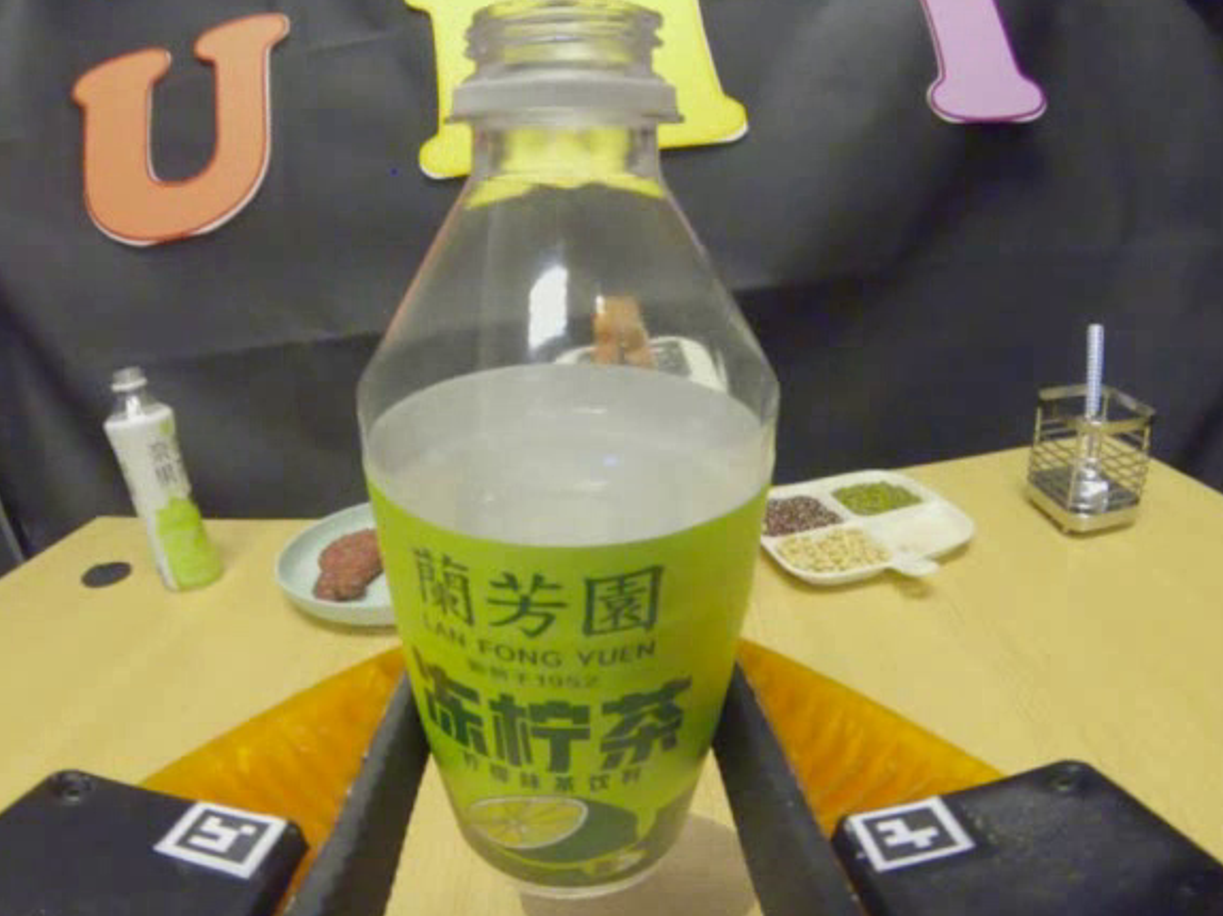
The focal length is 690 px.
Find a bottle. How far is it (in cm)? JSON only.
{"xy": [569, 399], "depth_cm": 8.4}
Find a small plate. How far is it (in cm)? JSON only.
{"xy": [295, 569], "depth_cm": 48.5}
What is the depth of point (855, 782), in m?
0.08
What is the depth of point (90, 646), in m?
0.38
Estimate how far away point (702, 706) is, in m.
0.10
